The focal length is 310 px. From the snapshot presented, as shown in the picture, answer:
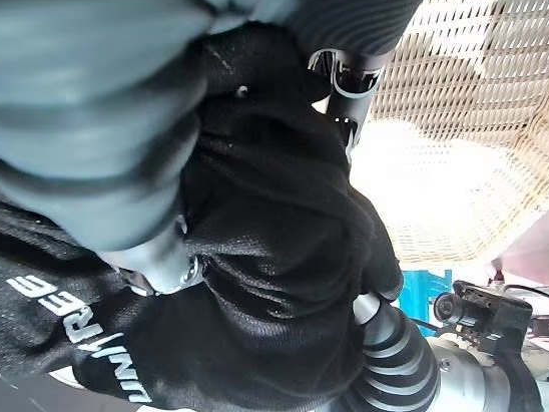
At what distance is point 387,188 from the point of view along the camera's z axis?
44.9 centimetres

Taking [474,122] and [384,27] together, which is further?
[474,122]

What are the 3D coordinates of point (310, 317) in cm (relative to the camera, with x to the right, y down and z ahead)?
(1.0, 3.2, 9.1)

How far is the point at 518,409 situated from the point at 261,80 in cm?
23.1

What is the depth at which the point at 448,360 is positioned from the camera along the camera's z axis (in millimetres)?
196

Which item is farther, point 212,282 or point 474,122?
point 474,122

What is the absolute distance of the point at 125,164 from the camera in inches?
2.08

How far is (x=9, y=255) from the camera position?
3.30 inches

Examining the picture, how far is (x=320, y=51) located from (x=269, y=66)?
16 millimetres

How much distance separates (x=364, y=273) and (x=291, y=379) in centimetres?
6.7

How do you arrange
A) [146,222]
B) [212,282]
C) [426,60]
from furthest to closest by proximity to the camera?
1. [426,60]
2. [212,282]
3. [146,222]

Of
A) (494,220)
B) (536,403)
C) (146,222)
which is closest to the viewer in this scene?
(146,222)

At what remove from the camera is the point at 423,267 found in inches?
20.52

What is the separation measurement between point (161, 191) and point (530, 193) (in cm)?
46.4

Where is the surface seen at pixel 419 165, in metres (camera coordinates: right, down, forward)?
(0.178, -0.048, 0.421)

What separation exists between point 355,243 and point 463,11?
295 millimetres

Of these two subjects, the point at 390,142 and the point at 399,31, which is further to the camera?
the point at 390,142

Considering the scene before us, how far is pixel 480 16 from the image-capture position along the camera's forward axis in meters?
0.296

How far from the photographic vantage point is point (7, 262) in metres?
0.084

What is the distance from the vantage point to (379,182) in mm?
440

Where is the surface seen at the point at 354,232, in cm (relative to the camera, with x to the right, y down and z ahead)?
(2.2, 0.7, 8.9)

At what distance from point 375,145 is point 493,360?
0.251 metres

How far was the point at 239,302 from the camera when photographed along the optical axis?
0.292 feet
